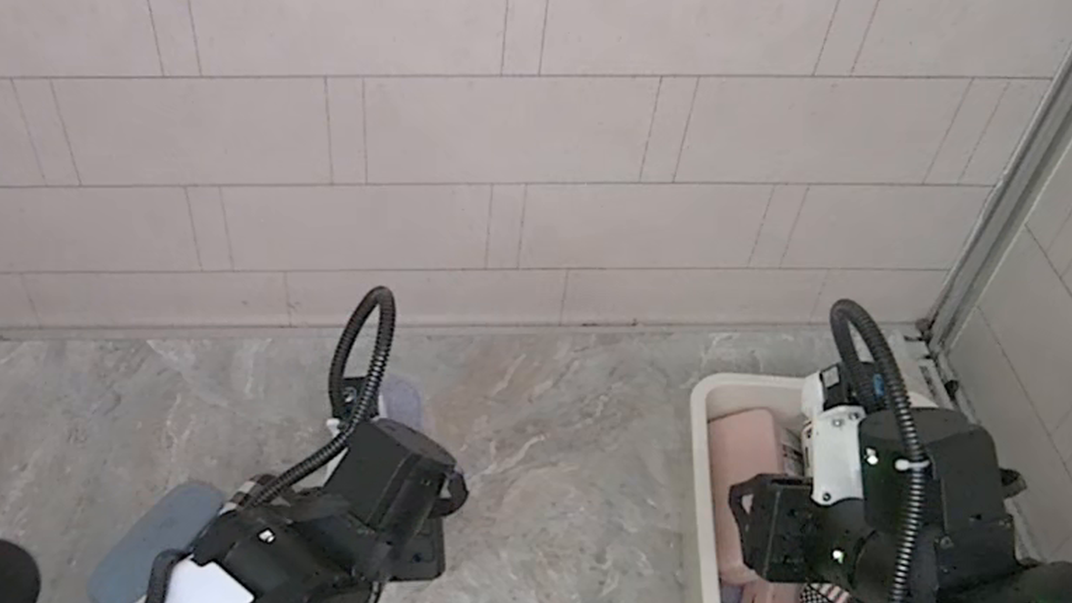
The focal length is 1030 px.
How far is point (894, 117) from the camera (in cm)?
105.5
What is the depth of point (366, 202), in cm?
112.9
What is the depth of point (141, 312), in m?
1.246
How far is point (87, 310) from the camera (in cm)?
123.5
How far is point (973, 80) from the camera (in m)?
1.020
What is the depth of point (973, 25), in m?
0.976
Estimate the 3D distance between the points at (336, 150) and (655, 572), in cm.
54.1
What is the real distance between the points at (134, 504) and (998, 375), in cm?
95.0
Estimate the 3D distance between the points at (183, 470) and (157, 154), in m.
0.332
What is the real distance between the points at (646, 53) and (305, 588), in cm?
68.8
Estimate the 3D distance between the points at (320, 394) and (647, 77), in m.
0.480
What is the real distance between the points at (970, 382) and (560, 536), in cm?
56.7
